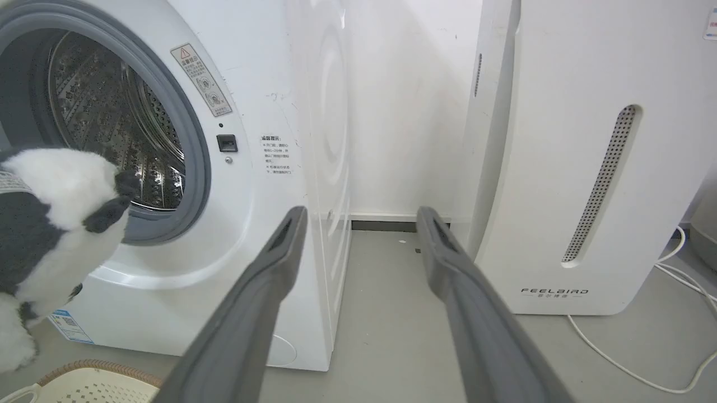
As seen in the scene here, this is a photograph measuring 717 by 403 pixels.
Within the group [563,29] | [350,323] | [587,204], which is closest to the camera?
[563,29]

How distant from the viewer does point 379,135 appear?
828 millimetres

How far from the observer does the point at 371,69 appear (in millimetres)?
743

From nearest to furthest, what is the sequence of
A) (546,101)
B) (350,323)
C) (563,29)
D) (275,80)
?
1. (275,80)
2. (563,29)
3. (546,101)
4. (350,323)

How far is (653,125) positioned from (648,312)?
534 mm

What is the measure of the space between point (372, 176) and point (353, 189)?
0.083m

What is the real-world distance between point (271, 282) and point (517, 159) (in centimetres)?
48.3

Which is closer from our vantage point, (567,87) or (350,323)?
(567,87)

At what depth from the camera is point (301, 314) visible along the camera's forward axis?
0.460 m

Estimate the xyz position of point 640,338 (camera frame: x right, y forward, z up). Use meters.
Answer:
(0.640, 0.589, -0.316)

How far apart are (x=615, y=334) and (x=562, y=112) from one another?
55.7 cm

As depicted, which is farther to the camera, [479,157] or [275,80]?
[479,157]

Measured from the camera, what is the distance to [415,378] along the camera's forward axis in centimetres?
55.4

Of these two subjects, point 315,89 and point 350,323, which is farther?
point 350,323

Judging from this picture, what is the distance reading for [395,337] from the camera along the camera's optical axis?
63.7cm

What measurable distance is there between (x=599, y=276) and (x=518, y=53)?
0.495 metres

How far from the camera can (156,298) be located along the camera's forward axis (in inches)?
18.80

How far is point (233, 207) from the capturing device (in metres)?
0.390

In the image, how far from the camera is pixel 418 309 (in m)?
0.704

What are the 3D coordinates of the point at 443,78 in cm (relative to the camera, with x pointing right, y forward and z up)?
(23.0, 73.5, 32.3)

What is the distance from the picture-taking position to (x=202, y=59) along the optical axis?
0.298 m

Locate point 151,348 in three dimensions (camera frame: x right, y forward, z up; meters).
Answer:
(-0.438, 0.570, -0.318)

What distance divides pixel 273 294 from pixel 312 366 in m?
0.554
